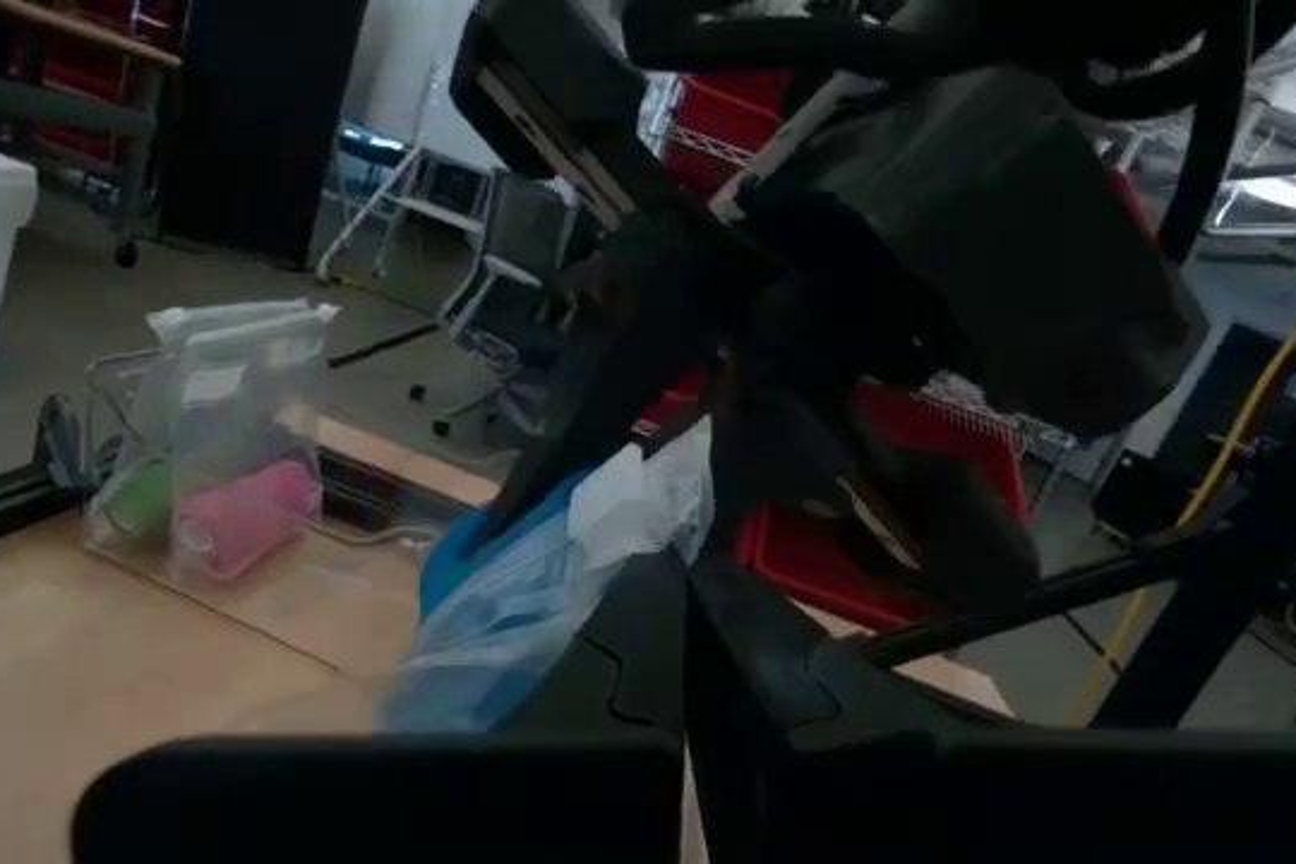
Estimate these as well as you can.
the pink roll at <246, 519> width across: 0.05 metres.
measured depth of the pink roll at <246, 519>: 0.48 metres.
